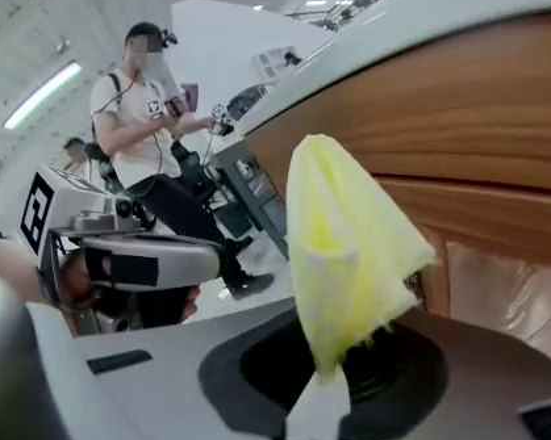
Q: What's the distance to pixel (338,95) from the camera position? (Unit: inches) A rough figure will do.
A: 4 inches
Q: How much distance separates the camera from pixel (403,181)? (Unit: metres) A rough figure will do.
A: 0.11 metres
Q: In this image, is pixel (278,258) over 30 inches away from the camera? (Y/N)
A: Y
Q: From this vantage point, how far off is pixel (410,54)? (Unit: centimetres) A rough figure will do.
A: 5 centimetres
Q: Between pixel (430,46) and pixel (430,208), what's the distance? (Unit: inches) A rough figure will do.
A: 4 inches
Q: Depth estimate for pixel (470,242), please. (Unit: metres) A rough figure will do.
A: 0.09 metres
